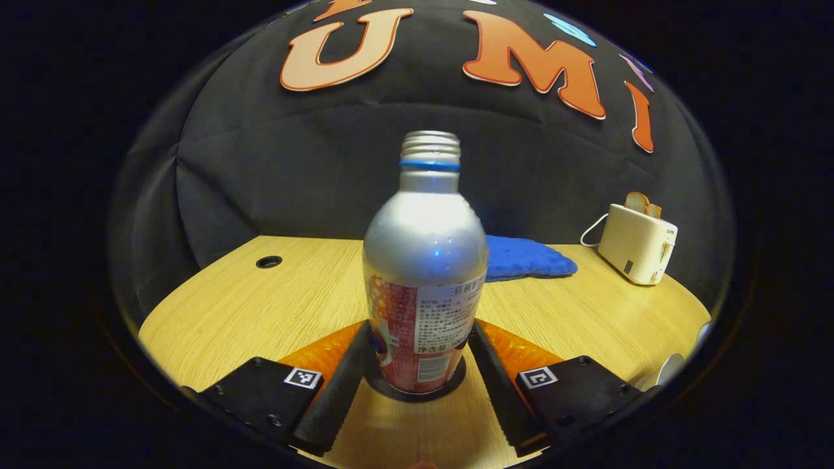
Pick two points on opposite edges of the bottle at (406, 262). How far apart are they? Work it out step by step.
True span: about 5.5 cm
Edges: (363, 262), (486, 262)
Span in the image = 486 - 363 = 123 px
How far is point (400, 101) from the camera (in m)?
0.326
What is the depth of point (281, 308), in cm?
22.5
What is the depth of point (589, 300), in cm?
25.2
